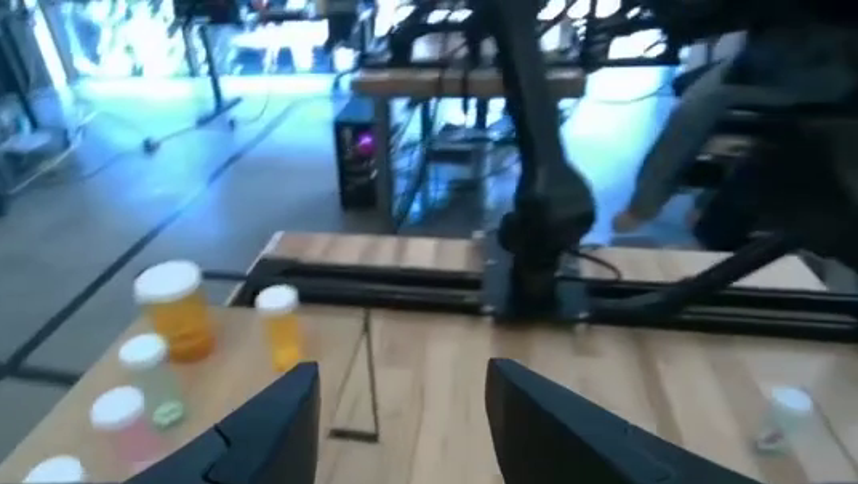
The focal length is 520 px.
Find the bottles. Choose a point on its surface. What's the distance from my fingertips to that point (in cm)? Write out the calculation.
Where the fingertips would meet: at (402, 384), depth ≈ 11.0 cm
Bottles: at (176, 310), depth ≈ 36.7 cm
Ahead = object depth - fingertip depth = 36.7 - 11.0 = 25.7 cm
Right of the fingertips ≈ -13.6 cm
Down from the fingertips ≈ -0.7 cm
Distance = √(ahead² + right² + down²) = √(25.7² + (-13.6)² + (-0.7)²) = 29.1 cm
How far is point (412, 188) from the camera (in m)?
2.657
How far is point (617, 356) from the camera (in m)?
0.581
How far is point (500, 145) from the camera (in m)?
2.760
